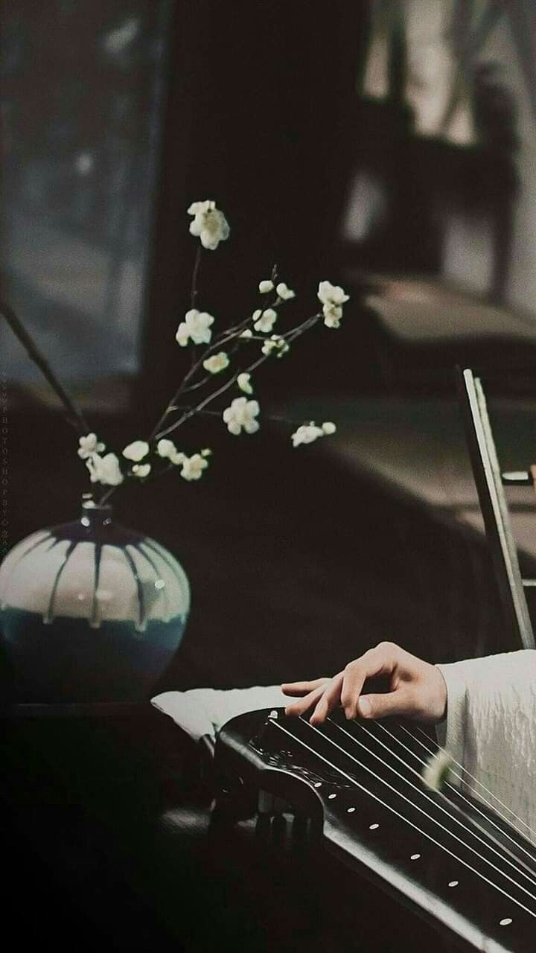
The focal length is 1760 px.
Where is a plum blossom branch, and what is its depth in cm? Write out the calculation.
Pixel: (211, 366)
Edges: (105, 500), (280, 280)
Span in the image = sqrt((280 - 105)**2 + (500 - 280)**2) = 281 px
Real span ~ 31.0 cm
Depth = focal length * real span / span in the image = 1760 * 31.0 / 281 = 194.2 cm
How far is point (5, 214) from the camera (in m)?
1.88
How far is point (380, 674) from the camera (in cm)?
189.2
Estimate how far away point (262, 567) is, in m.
1.96
